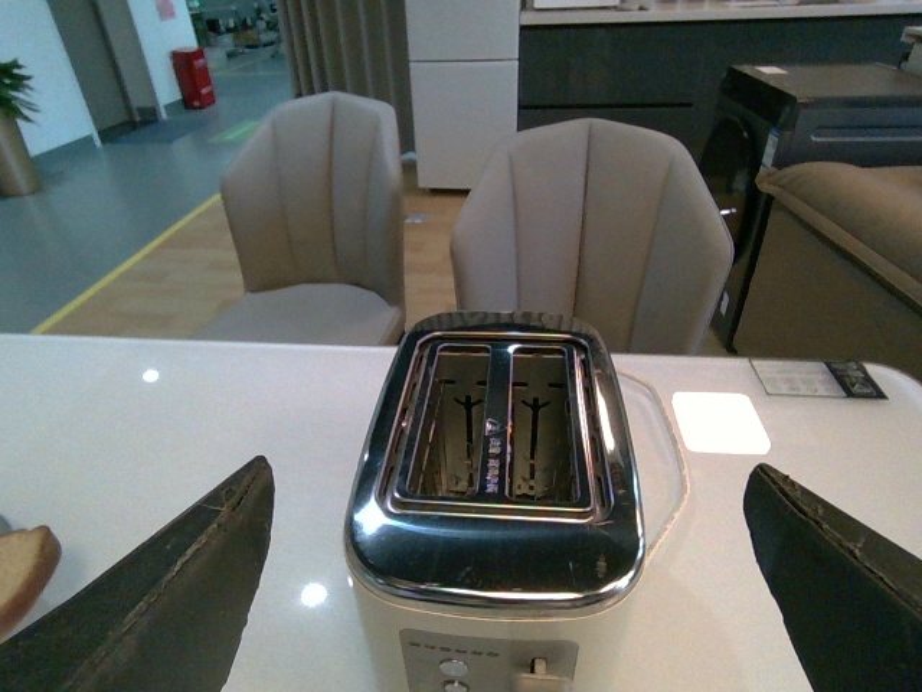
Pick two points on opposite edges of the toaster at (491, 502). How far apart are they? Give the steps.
True span ~ 15.0 cm
Edges: (349, 502), (640, 502)
Apparent span = 640 - 349 = 291 px
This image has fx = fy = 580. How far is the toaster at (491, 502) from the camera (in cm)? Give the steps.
Depth = focal length * true span / apparent span = 580 * 15.0 / 291 = 29.9 cm
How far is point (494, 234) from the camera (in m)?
1.048
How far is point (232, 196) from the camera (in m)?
1.391
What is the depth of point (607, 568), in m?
0.262
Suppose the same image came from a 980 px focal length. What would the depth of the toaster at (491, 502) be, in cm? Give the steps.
Depth = focal length * true span / apparent span = 980 * 15.0 / 291 = 50.5 cm
